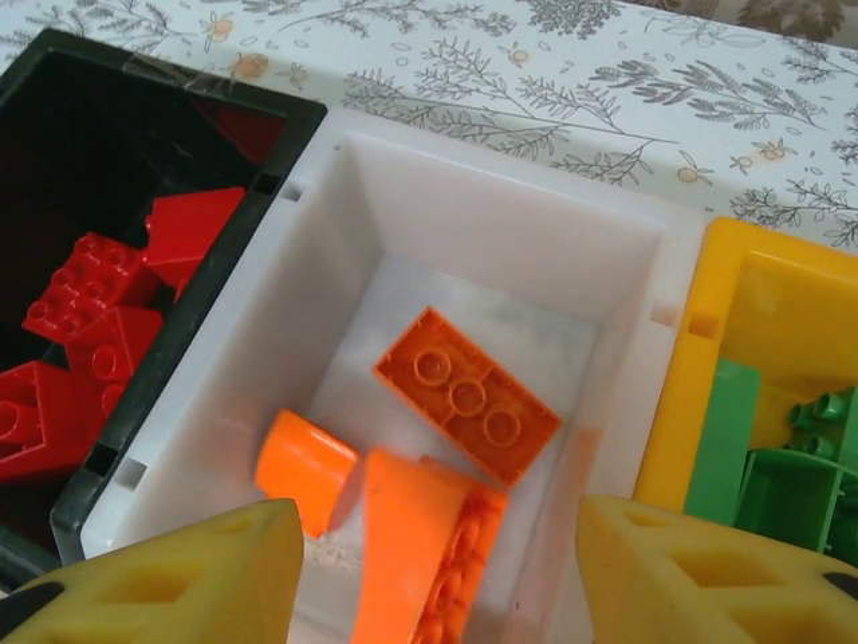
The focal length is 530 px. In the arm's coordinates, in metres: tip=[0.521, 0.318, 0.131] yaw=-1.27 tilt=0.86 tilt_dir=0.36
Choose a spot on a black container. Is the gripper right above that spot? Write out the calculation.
Black container: at (109, 130)
Where the gripper would land: (454, 533)
Error right in the picture ~ -0.140 m
Error up in the picture ~ 0.160 m
Picture right, in the arm's axes = (cos(yaw), sin(yaw)) = (cos(-1.27), sin(-1.27)) = (0.296, -0.955)
Picture up, in the arm's axes = (-sin(yaw), cos(yaw)) = (0.955, 0.296)
Move = error right * picture right + error up * picture up = -0.140 * (0.296, -0.955) + 0.160 * (0.955, 0.296) = (0.111, 0.181) m
Target = tip + move = (0.521, 0.318) + (0.111, 0.181) = (0.632, 0.499) m
Distance to move = sqrt(0.111**2 + 0.181**2) = 0.212 m
Lined up (within 0.02 m)? 0.212 >= 0.02, so no
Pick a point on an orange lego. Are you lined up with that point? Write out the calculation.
Orange lego: at (304, 466)
Where the gripper would land: (454, 533)
Error right in the picture ~ -0.050 m
Error up in the picture ~ 0.023 m
Picture right, in the arm's axes = (cos(yaw), sin(yaw)) = (cos(-1.27), sin(-1.27)) = (0.296, -0.955)
Picture up, in the arm's axes = (-sin(yaw), cos(yaw)) = (0.955, 0.296)
Move = error right * picture right + error up * picture up = -0.050 * (0.296, -0.955) + 0.023 * (0.955, 0.296) = (0.007, 0.055) m
Target = tip + move = (0.521, 0.318) + (0.007, 0.055) = (0.528, 0.373) m
Distance to move = sqrt(0.007**2 + 0.055**2) = 0.055 m
Lined up (within 0.02 m)? 0.055 >= 0.02, so no
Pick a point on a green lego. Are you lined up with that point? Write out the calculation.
Green lego: at (721, 450)
Where the gripper would land: (454, 533)
Error right in the picture ~ 0.084 m
Error up in the picture ~ 0.022 m
Picture right, in the arm's axes = (cos(yaw), sin(yaw)) = (cos(-1.27), sin(-1.27)) = (0.296, -0.955)
Picture up, in the arm's axes = (-sin(yaw), cos(yaw)) = (0.955, 0.296)
Move = error right * picture right + error up * picture up = 0.084 * (0.296, -0.955) + 0.022 * (0.955, 0.296) = (0.046, -0.074) m
Target = tip + move = (0.521, 0.318) + (0.046, -0.074) = (0.567, 0.244) m
Distance to move = sqrt(0.046**2 + (-0.074)**2) = 0.087 m
Lined up (within 0.02 m)? 0.087 >= 0.02, so no
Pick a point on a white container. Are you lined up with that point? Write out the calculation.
White container: at (561, 269)
Where the gripper would land: (454, 533)
Error right in the picture ~ 0.041 m
Error up in the picture ~ 0.086 m
Picture right, in the arm's axes = (cos(yaw), sin(yaw)) = (cos(-1.27), sin(-1.27)) = (0.296, -0.955)
Picture up, in the arm's axes = (-sin(yaw), cos(yaw)) = (0.955, 0.296)
Move = error right * picture right + error up * picture up = 0.041 * (0.296, -0.955) + 0.086 * (0.955, 0.296) = (0.094, -0.014) m
Target = tip + move = (0.521, 0.318) + (0.094, -0.014) = (0.615, 0.304) m
Distance to move = sqrt(0.094**2 + (-0.014)**2) = 0.095 m
Lined up (within 0.02 m)? 0.095 >= 0.02, so no
